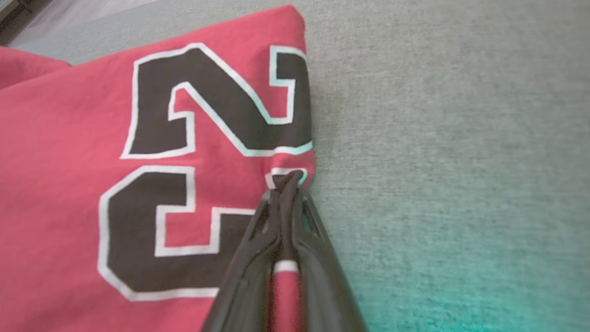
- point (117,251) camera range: 8.4 centimetres
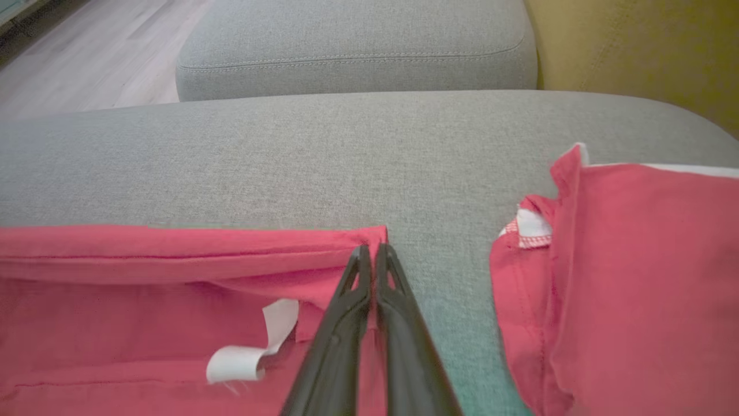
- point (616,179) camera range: 13.4 centimetres
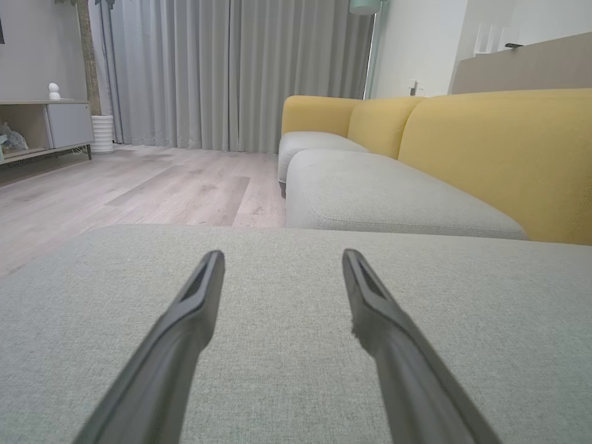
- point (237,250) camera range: 40.1 centimetres
